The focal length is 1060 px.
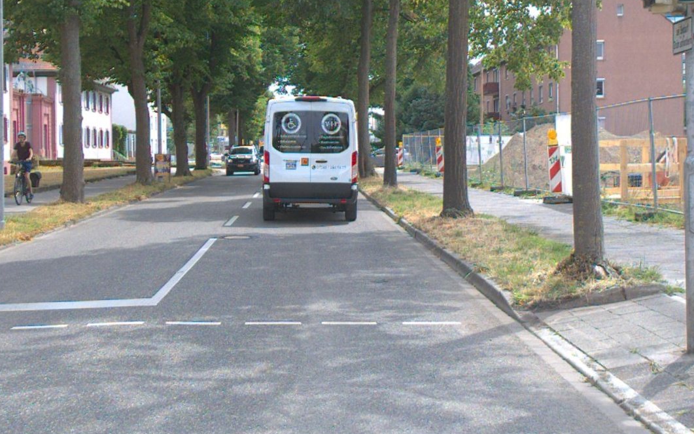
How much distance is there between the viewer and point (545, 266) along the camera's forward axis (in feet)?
37.1

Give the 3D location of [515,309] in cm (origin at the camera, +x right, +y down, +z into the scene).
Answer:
(160, 83, 1013)

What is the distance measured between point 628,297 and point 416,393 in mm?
3759

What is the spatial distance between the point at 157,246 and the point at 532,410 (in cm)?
1136

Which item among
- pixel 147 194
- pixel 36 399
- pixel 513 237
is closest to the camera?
pixel 36 399

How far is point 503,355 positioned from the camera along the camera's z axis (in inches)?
320

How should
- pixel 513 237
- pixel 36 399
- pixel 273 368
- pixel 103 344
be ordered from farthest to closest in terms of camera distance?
pixel 513 237 > pixel 103 344 > pixel 273 368 > pixel 36 399

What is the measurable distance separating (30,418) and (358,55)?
142 feet

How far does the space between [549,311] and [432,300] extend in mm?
1541

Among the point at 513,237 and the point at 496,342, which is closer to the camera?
the point at 496,342

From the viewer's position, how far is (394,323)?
31.3ft

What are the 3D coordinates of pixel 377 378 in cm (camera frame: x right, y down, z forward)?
(21, 106, 735)

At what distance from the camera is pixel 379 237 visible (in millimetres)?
18251

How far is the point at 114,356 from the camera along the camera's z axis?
316 inches

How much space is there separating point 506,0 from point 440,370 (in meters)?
14.6

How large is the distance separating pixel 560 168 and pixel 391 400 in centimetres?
1848

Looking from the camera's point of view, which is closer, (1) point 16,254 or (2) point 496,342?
(2) point 496,342

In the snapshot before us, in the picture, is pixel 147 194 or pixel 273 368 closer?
pixel 273 368

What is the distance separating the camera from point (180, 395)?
6789mm

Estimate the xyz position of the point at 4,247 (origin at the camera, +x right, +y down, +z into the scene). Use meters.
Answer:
(-5.76, 0.49, 17.72)

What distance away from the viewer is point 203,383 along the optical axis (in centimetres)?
704

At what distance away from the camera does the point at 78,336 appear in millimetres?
9023

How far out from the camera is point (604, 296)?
990 cm
